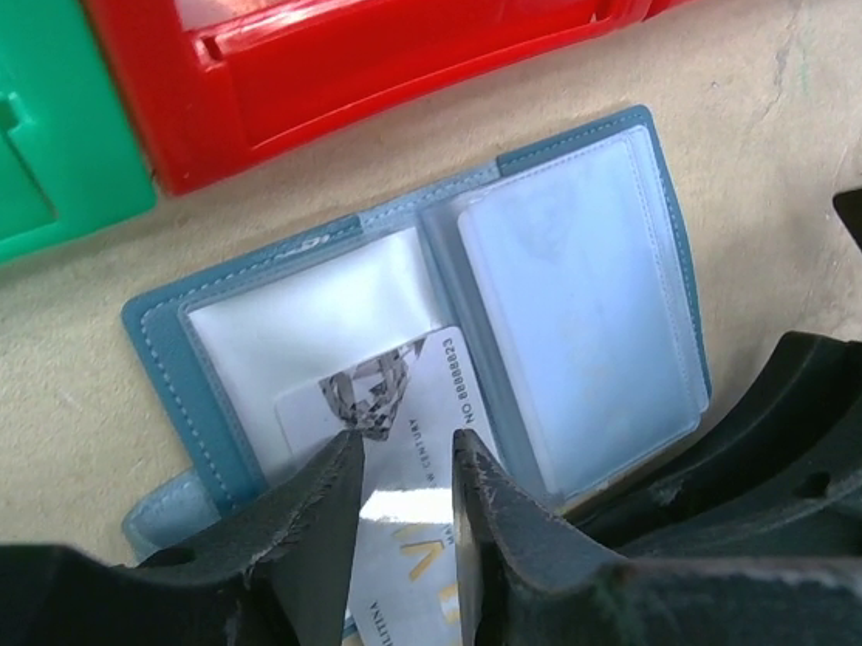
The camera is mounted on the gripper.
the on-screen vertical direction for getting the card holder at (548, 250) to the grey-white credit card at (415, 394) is down
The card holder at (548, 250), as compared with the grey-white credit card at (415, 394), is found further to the right in the image.
